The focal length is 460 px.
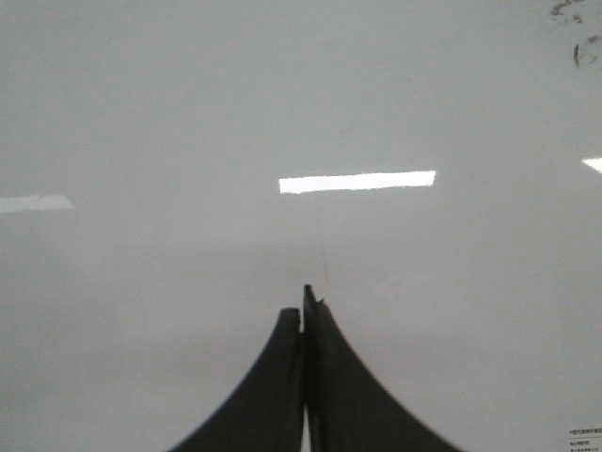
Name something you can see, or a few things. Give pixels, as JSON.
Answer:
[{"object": "small label", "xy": [586, 437]}]

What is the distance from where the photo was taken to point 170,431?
32.9 centimetres

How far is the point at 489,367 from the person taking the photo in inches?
12.52

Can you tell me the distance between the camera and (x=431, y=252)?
12.47 inches

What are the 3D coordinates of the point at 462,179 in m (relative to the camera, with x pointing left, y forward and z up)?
(-0.111, 0.315, 0.024)

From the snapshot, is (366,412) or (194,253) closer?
(366,412)

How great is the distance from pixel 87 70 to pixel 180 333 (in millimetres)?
194

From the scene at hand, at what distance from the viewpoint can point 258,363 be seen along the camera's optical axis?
0.285ft

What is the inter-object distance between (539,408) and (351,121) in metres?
0.23

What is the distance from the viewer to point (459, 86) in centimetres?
31.5

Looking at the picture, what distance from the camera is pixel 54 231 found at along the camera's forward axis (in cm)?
32.8

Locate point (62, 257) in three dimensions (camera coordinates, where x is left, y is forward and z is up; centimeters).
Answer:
(16.5, 32.8, -3.0)

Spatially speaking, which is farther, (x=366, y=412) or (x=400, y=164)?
(x=400, y=164)

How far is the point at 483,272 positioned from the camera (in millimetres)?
316

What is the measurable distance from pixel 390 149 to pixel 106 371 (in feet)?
0.83

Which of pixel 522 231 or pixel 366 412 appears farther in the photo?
pixel 522 231

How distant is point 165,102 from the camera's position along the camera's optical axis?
1.056ft
